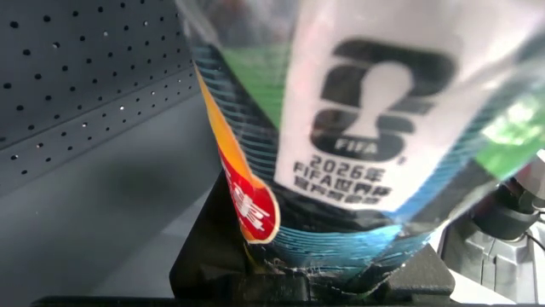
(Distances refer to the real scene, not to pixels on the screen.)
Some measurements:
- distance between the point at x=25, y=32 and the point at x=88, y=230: 187 millimeters.
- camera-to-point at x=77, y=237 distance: 281 millimeters.
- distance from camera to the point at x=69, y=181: 319 millimeters.
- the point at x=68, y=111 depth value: 294 millimeters.
